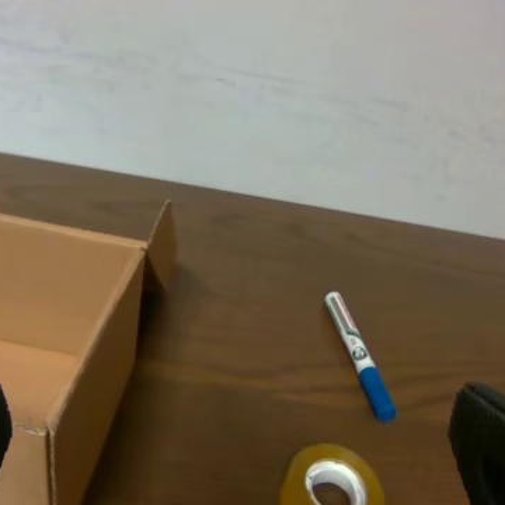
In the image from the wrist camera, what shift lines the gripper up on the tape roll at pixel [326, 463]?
5.9 centimetres right; 15.2 centimetres down

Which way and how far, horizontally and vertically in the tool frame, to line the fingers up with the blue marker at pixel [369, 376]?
10.7 centimetres right; 15.4 centimetres down

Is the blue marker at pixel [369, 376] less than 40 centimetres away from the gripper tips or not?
yes

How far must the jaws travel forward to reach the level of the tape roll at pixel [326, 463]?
11.8 centimetres

